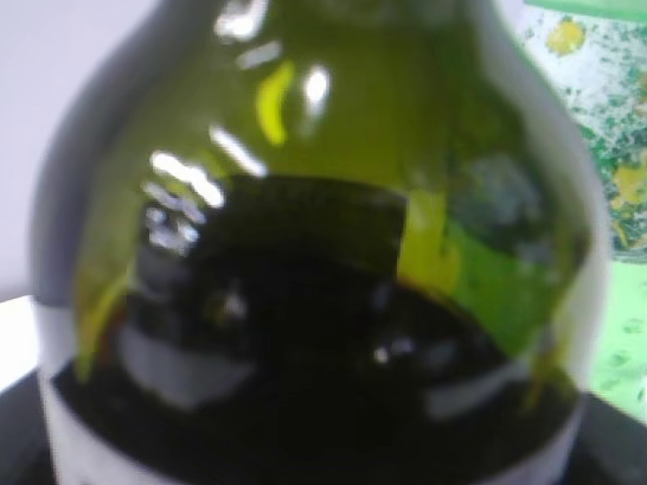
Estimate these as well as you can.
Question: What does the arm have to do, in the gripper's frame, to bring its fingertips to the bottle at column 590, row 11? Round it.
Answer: Right by 7 cm, up by 6 cm, forward by 4 cm.

